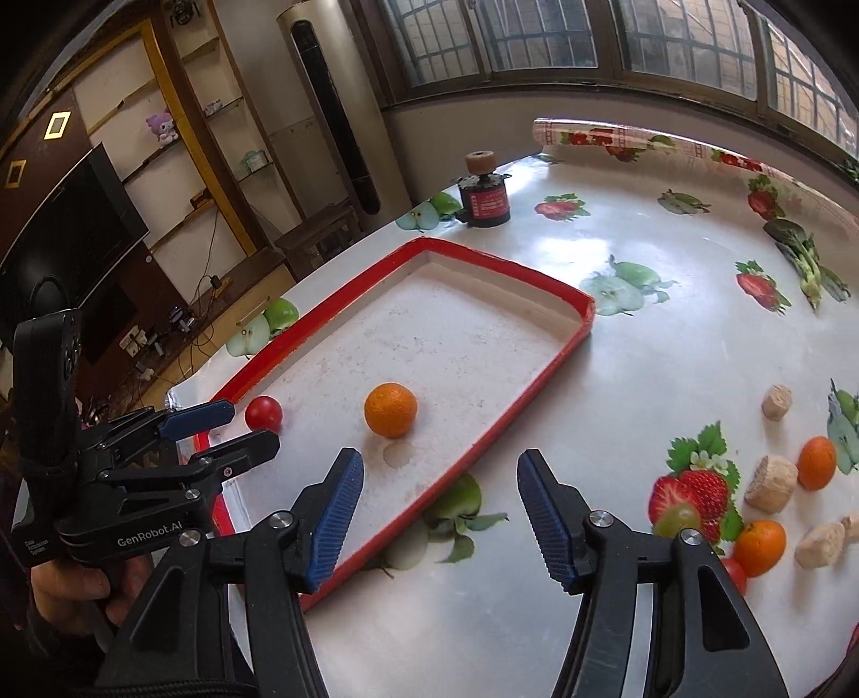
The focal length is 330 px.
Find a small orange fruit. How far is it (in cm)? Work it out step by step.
Position in the image: (392, 406)
Opposite edges: (378, 433), (402, 385)
Size in the image = sqrt((402 - 378)^2 + (433 - 385)^2) = 54 px
Actual size: about 3.4 cm
Depth = focal length * actual size / size in the image = 330 * 3.4 / 54 = 20.8 cm
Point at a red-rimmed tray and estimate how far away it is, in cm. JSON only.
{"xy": [470, 328], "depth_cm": 26.4}
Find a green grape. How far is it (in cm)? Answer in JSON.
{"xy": [678, 517], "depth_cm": 12.1}
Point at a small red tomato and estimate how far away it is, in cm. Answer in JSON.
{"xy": [263, 413], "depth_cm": 22.8}
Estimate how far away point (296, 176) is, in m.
1.685
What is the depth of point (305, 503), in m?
0.084
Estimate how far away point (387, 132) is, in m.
1.720
